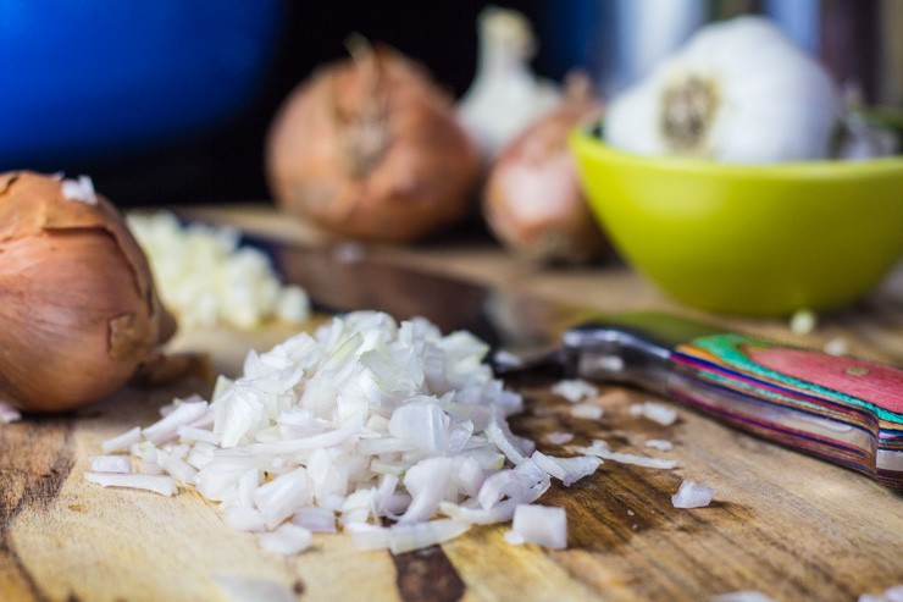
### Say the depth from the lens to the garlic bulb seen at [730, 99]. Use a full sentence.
As far as I can tell, the garlic bulb seen at [730, 99] is 36.3 centimetres from the camera.

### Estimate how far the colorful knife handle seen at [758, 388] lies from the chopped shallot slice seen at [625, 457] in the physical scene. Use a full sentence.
The 3D distance between the chopped shallot slice seen at [625, 457] and the colorful knife handle seen at [758, 388] comes to 2.8 centimetres.

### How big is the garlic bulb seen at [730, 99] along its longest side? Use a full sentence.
Judging from the image, the garlic bulb seen at [730, 99] is about 5.4 centimetres long.

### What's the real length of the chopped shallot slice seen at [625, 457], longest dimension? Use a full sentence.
Lengthwise, the chopped shallot slice seen at [625, 457] comes in at around 1.9 centimetres.

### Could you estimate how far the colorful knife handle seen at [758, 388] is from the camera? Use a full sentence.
The camera sees the colorful knife handle seen at [758, 388] at a depth of 29.4 centimetres.

